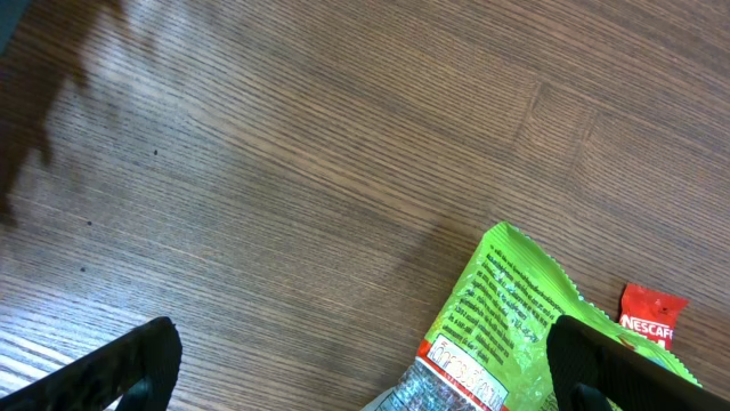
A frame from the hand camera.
Q1. What is the vector from the point where the gripper's fingertips close together to the green packet? Camera axes: x right, y down, z forward. Unit: m.
A1. (0.054, 0.031, 0.072)

Q2. Determine the vector, in m, from the camera's origin to the red sachet, with components along x right, y down, z forward.
A2. (0.159, 0.057, 0.205)

